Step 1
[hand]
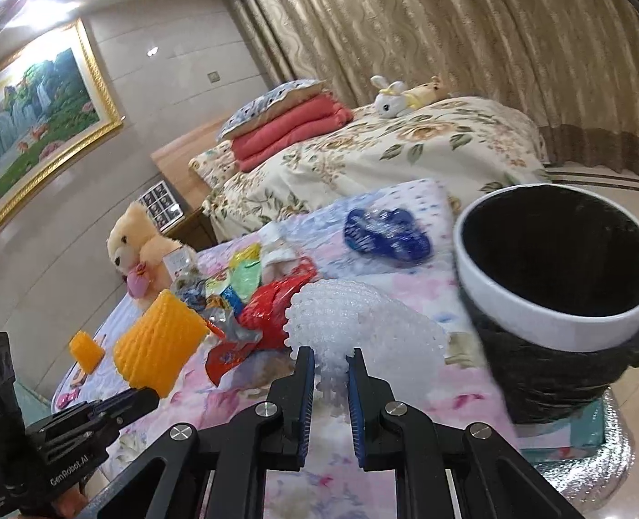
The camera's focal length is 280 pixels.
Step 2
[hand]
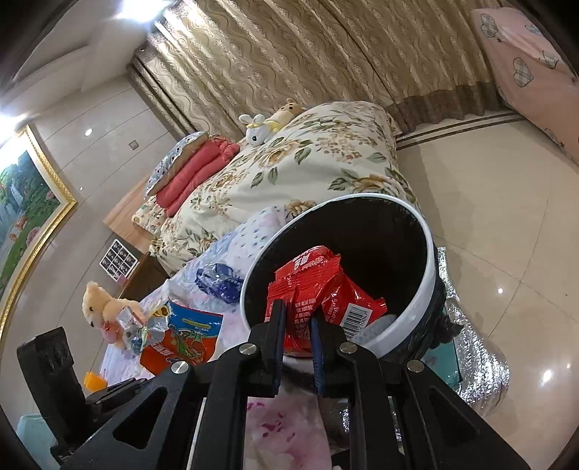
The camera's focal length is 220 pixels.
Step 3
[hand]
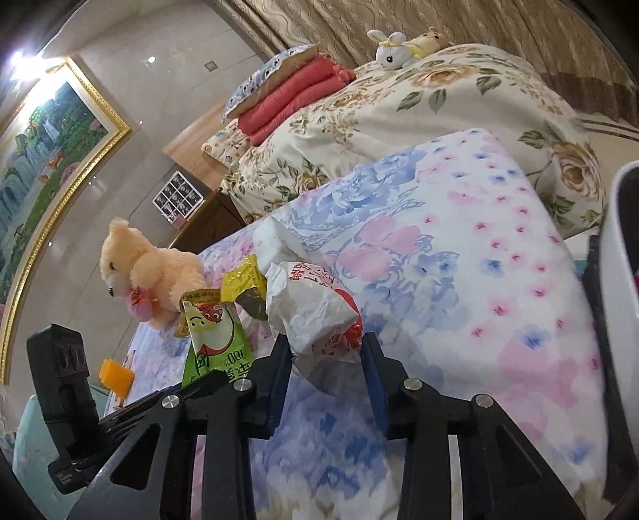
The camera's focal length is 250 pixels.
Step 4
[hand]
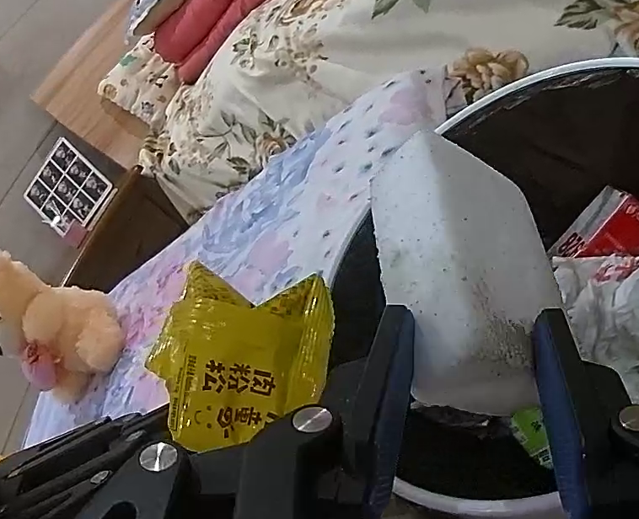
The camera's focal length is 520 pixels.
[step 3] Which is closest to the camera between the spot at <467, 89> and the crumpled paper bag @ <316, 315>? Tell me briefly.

The crumpled paper bag @ <316, 315>, it seems.

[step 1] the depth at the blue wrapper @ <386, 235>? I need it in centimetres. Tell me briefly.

Depth: 26.8 cm.

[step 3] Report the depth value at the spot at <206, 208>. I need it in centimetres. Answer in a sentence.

It's roughly 112.9 cm from the lens.

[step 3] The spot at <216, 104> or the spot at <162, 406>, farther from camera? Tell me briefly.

The spot at <216, 104>.

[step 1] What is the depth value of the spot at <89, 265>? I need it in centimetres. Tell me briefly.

118.6 cm.

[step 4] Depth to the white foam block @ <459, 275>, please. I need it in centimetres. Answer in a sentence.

I'd say 12.0 cm.

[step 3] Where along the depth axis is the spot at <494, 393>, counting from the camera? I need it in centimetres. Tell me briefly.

Somewhere near 8.5 cm.

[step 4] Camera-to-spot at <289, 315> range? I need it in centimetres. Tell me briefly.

15.9 cm or so.

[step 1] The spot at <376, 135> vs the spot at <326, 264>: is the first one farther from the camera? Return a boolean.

True

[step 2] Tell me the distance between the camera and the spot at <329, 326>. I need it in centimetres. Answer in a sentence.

The spot at <329, 326> sits about 9.6 cm away.

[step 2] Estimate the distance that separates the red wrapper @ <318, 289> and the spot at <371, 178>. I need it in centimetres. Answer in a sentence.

I'd say 53.9 cm.

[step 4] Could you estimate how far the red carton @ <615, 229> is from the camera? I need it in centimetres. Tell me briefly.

21.8 cm or so.

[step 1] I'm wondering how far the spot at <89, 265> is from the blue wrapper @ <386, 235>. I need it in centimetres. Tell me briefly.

Around 164.2 cm.

